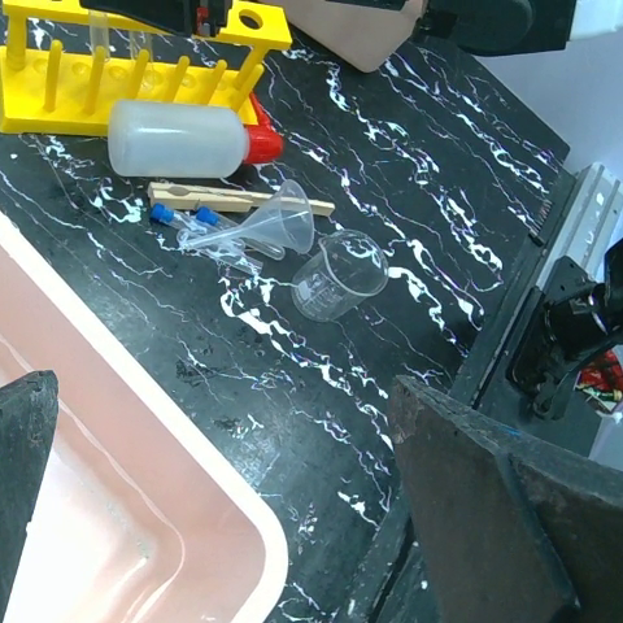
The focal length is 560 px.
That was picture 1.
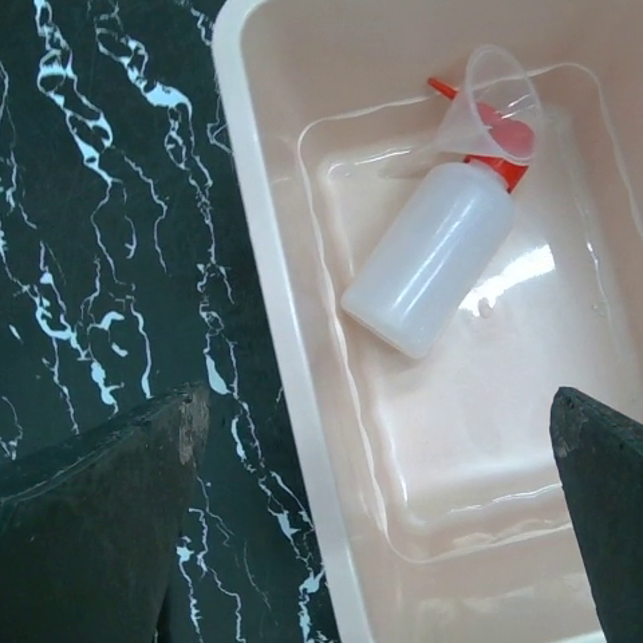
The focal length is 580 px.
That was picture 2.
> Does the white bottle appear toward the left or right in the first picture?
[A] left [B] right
[A] left
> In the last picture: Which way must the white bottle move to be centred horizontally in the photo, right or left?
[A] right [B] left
[B] left
